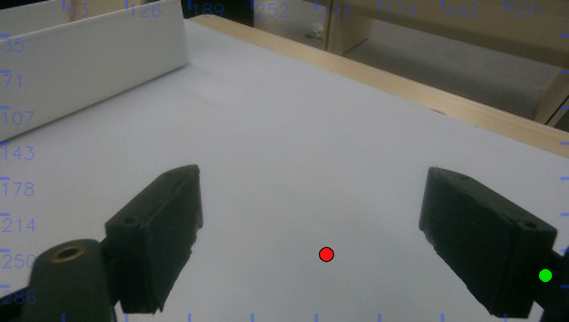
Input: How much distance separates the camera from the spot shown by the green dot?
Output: 64 millimeters
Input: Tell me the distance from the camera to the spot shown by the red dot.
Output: 222 millimeters
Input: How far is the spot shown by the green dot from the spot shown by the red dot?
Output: 167 millimeters
